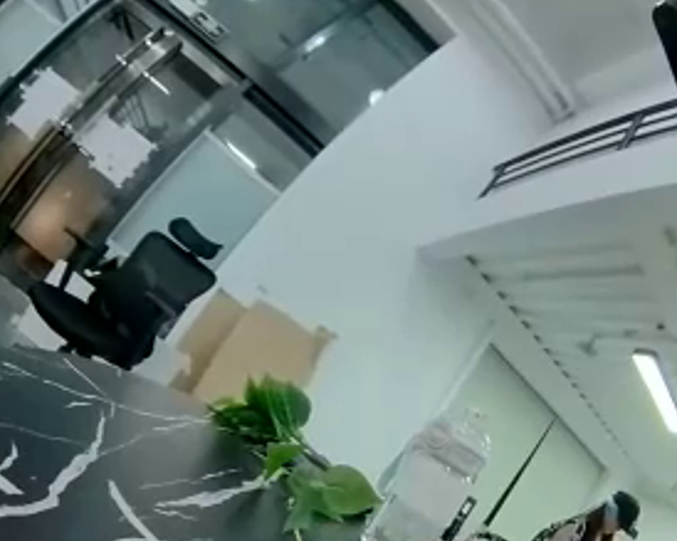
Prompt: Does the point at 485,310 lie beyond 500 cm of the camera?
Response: no

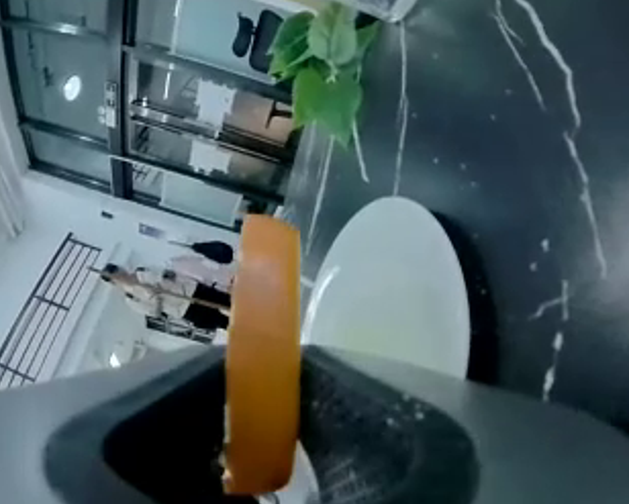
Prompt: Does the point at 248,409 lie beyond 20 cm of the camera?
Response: no

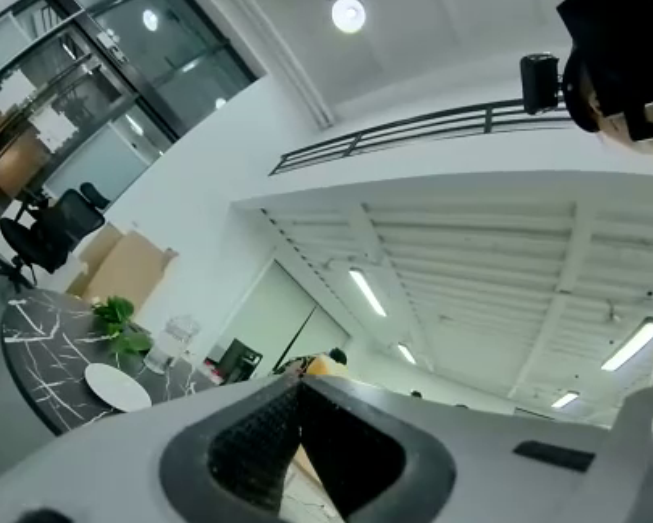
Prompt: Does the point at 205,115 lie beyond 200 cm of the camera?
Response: yes

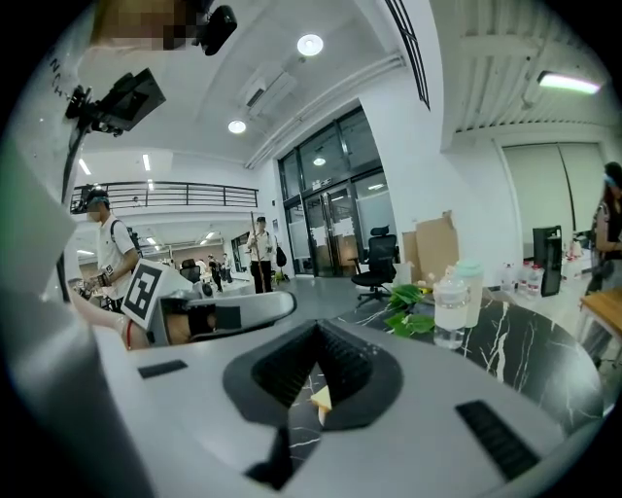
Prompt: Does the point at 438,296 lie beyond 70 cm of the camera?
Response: no

